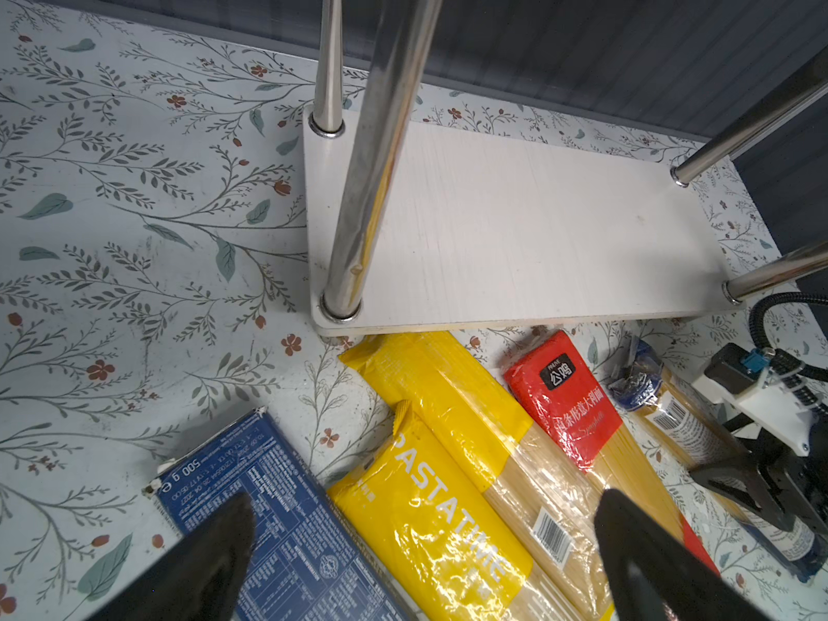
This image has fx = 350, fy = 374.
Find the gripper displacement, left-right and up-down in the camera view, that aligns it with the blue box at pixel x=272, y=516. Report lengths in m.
left 0.096 metres; down 0.124 metres

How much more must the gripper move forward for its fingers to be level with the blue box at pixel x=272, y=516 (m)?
0.085 metres

